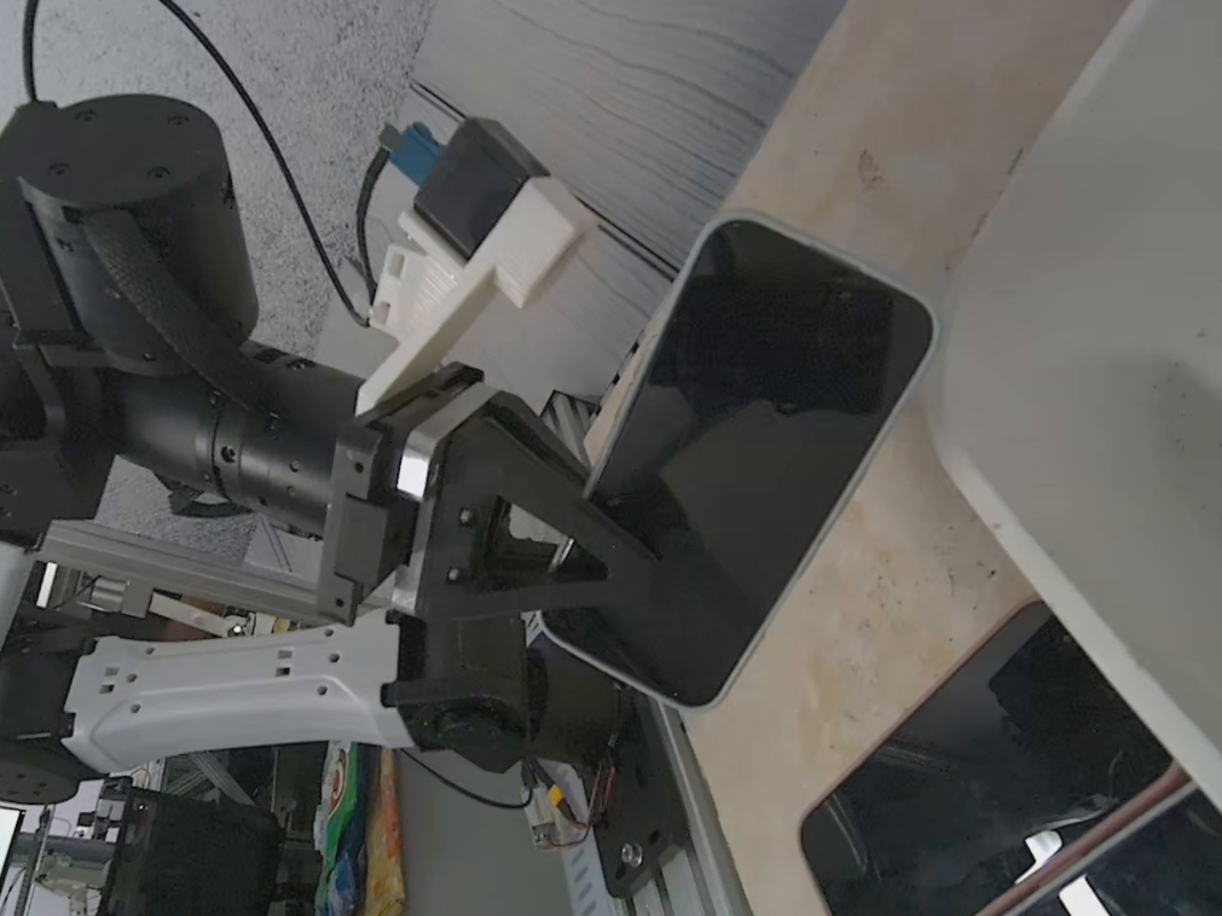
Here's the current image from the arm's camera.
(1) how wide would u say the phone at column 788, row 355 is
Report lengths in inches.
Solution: about 2.8 inches
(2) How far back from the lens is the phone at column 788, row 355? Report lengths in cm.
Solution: about 24.3 centimeters
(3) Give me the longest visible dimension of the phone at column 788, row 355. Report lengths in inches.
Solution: about 5.7 inches
